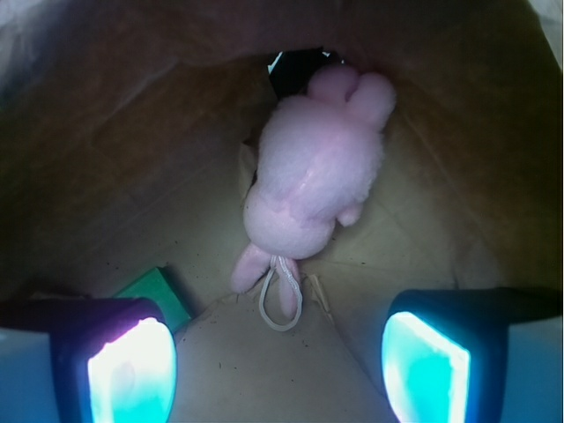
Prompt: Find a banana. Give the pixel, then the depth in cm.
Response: not in this picture

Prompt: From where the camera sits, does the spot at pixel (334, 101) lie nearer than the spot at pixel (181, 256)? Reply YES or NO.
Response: YES

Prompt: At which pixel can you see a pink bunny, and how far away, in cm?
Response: (313, 181), 9.6 centimetres

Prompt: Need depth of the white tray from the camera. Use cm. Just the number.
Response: not in this picture

